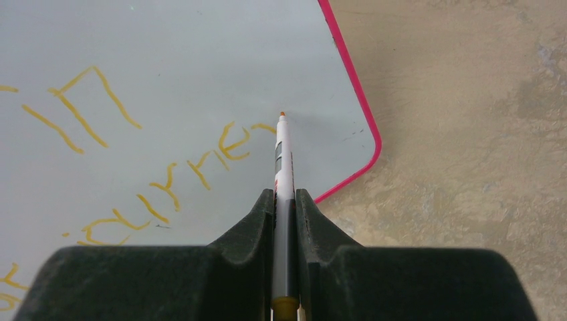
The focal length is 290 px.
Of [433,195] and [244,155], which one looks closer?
[244,155]

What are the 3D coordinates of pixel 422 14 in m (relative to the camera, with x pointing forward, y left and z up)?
(0.308, -0.143, 0.162)

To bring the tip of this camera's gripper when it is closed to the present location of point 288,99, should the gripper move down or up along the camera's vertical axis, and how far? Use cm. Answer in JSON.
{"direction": "up", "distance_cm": 6.1}

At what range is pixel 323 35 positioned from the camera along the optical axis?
0.622ft

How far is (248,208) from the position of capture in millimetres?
246

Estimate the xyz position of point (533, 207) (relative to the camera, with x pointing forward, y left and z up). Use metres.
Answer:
(0.250, -0.213, -0.037)

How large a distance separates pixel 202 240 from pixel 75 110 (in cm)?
13.5

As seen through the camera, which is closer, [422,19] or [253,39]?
[253,39]

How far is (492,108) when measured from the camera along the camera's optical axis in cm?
27.4

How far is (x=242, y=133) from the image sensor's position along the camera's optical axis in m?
0.21

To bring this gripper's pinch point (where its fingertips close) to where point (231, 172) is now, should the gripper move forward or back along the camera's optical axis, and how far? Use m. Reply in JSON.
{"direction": "forward", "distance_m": 0.073}

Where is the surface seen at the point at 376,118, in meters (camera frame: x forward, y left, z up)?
(0.294, -0.089, 0.048)

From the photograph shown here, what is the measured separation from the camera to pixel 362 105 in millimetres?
226

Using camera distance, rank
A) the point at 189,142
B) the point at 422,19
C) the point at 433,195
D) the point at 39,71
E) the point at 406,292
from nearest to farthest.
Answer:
the point at 406,292, the point at 39,71, the point at 189,142, the point at 433,195, the point at 422,19

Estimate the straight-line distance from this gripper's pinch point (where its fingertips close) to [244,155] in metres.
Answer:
0.08

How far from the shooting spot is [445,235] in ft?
0.85

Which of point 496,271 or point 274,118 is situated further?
point 274,118

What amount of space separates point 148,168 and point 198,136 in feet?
0.14

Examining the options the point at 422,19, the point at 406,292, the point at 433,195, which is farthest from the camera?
the point at 422,19

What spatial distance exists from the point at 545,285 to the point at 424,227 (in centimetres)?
10.1

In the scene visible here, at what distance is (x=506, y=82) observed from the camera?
27.6cm

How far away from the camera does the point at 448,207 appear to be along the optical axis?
0.863 feet

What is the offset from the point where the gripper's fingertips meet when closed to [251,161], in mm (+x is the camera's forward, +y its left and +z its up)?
(73, 27, 18)

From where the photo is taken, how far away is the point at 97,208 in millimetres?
205

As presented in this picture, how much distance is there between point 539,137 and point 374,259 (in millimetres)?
316

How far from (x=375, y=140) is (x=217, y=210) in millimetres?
145

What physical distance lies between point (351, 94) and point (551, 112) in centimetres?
19.9
